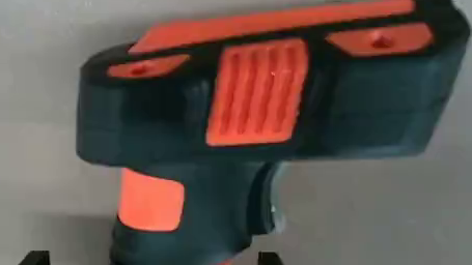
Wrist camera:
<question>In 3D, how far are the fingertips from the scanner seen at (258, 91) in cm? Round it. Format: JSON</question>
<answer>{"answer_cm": 9}</answer>
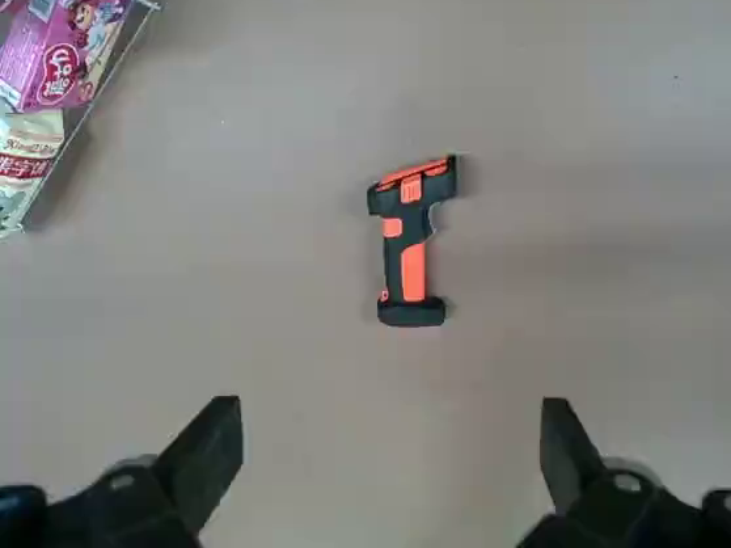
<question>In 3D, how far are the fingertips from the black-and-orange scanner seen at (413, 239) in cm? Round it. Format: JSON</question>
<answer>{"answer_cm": 40}</answer>
